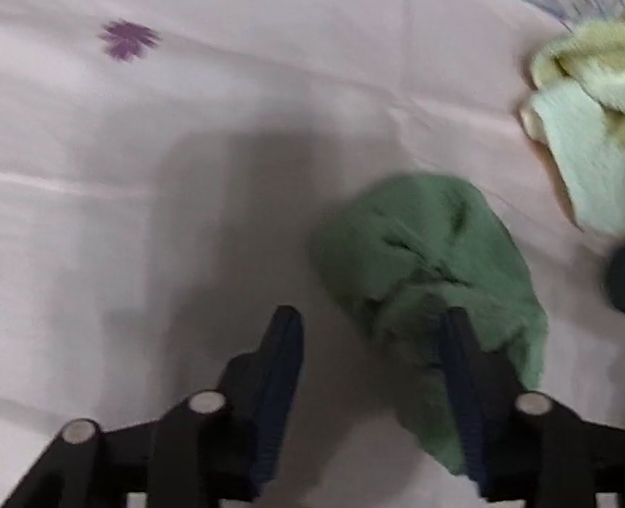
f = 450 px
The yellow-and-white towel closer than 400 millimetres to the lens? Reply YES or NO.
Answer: YES
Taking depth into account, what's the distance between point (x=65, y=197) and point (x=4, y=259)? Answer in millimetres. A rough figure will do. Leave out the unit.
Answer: 30
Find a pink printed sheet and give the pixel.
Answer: (x=159, y=112)
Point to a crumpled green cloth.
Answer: (x=435, y=256)
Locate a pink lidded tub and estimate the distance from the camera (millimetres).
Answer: not in view
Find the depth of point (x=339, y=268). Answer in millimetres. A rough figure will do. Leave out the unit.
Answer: 146
